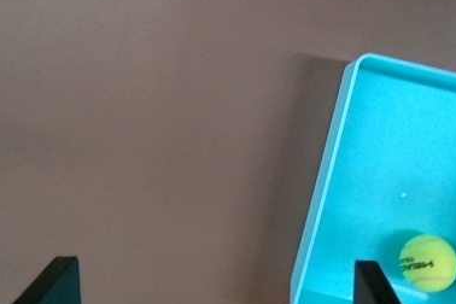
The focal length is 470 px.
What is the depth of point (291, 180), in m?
0.590
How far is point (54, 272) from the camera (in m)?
0.136
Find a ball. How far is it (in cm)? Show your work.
Pixel: (427, 262)
Opposite edges: (429, 234), (429, 292)
Size in the image = 292 - 234 = 58 px
Real size ~ 6.6 cm
Depth = focal length * real size / size in the image = 470 * 6.6 / 58 = 53.5 cm
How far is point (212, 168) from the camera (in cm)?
58.9
